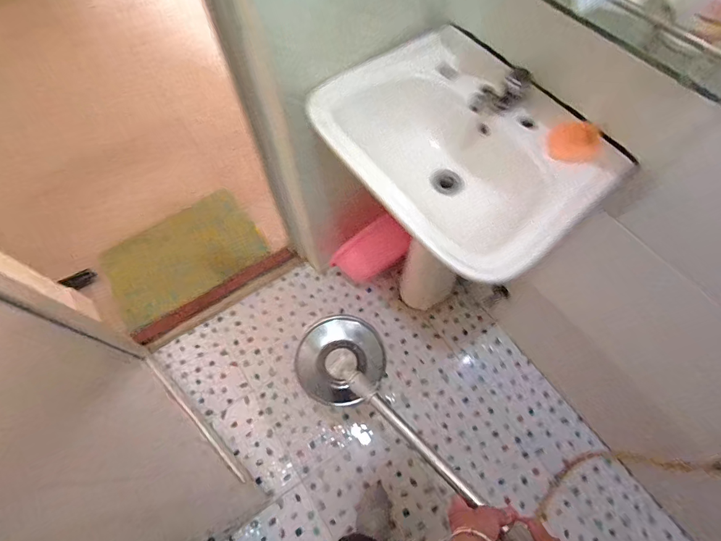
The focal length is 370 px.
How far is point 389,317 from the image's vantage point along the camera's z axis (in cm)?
126.7

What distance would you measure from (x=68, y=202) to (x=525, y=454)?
82.97 inches

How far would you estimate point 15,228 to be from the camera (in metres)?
1.551

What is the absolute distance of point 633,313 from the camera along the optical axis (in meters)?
0.773

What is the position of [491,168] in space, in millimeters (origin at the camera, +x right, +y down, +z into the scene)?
(250, -195, 699)

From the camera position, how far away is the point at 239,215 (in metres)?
1.440

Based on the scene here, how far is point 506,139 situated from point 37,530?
0.878 meters

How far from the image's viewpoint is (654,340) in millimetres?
770

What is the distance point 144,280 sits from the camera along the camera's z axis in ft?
4.367

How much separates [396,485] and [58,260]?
5.411 feet

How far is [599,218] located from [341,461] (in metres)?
0.928

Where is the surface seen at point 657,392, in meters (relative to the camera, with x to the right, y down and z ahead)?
(0.667, 0.273, 0.822)

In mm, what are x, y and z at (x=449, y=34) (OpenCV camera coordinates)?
(180, -476, 741)

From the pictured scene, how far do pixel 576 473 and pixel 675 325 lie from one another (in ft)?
2.032

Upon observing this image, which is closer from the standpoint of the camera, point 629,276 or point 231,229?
point 629,276

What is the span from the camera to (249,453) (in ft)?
3.636

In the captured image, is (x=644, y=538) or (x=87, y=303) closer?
(x=644, y=538)

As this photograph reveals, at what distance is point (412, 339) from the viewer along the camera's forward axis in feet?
4.060

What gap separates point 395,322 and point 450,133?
0.692m

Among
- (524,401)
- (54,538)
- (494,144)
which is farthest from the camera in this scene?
(524,401)

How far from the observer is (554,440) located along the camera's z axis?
44.01 inches

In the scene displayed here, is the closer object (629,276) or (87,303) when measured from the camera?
(629,276)

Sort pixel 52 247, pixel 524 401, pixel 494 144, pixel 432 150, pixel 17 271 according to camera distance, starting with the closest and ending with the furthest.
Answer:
pixel 494 144, pixel 432 150, pixel 17 271, pixel 524 401, pixel 52 247
